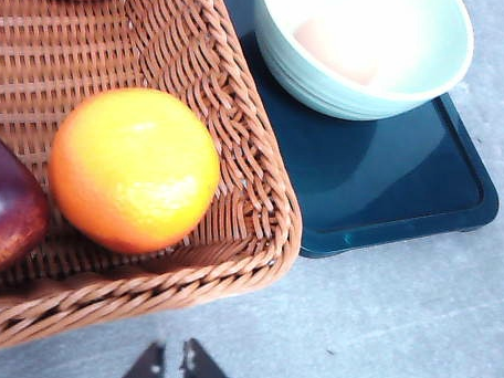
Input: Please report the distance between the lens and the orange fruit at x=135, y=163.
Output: ~20.7 cm
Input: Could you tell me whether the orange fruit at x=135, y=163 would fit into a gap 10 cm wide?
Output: Yes
